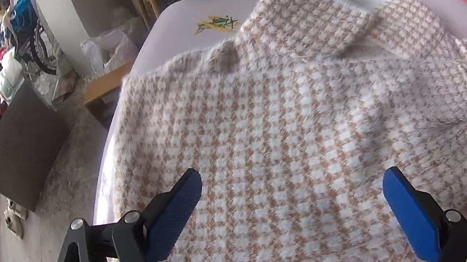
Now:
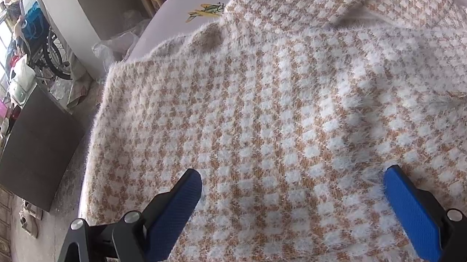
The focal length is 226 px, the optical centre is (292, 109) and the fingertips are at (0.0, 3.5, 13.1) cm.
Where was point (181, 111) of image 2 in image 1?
[209, 129]
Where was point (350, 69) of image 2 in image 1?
[360, 97]
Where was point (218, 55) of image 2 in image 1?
[240, 76]
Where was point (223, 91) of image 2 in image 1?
[249, 112]
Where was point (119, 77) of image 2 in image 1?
[137, 91]
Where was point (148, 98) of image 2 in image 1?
[172, 115]
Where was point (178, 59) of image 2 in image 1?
[201, 77]
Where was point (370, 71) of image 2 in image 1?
[377, 101]
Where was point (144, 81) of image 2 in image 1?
[166, 97]
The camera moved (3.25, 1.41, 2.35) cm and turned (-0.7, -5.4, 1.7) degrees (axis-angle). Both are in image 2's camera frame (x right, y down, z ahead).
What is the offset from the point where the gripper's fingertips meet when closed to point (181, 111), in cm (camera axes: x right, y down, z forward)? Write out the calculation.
In image 1: (209, 129)
Lens distortion: too large to triangulate
Depth ≈ 14.9 cm
Right of the camera ≈ -8.0 cm
Down from the camera ≈ 0.2 cm
From the fingertips = (right, down, depth) - fingertips = (-8.0, 0.2, 14.9) - (0.0, 3.5, 13.1) = (-8.0, -3.3, 1.8) cm
Would the fingertips close on that exact spot? no
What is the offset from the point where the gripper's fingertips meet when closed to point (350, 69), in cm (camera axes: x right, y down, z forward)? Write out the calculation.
In image 1: (360, 97)
Lens distortion: small
Corrected for the turn = (360, 97) rotated by (0.7, 5.4, -1.7) degrees = (384, 91)
Shift in x = 384 - 350 = 34 px
Pixels from centre = 384 - 292 = 92 px
Depth = (focal length * move right - pixels from centre * move ahead) / shift = (226 * 3.25 - 92 * 2.35) / 34 = (734.5 - 216.2) / 34 = 518.3 / 34 = 15.2 cm
Right of the camera ≈ 4.1 cm
Down from the camera ≈ -2.8 cm
From the fingertips = (right, down, depth) - fingertips = (4.1, -2.8, 15.2) - (0.0, 3.5, 13.1) = (4.1, -6.3, 2.1) cm
Would the fingertips close on that exact spot? no
